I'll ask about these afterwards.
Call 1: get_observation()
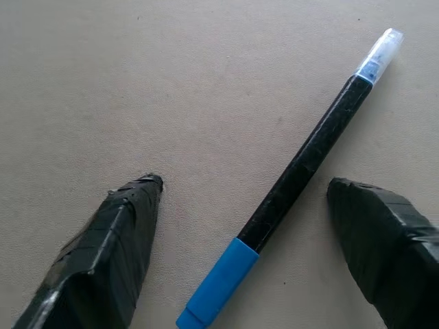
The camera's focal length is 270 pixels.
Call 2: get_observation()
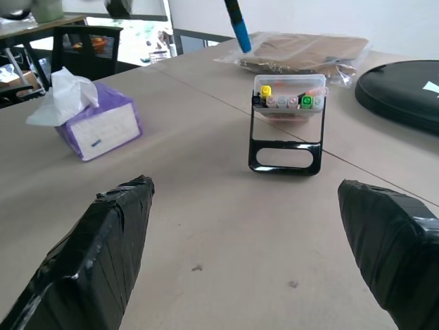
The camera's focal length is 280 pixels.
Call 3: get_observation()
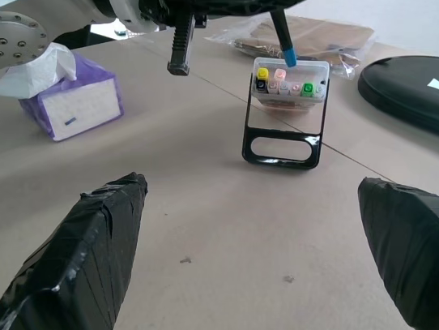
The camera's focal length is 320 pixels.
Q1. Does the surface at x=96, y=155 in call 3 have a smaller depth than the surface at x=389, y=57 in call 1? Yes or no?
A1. no

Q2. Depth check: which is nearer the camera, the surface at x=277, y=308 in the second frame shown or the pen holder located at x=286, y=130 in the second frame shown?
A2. the surface at x=277, y=308 in the second frame shown

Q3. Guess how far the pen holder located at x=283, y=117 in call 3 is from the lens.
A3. 376 millimeters

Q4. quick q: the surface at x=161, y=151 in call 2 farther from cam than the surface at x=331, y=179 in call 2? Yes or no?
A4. yes

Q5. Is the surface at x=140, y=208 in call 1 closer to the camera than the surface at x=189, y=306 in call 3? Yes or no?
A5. yes

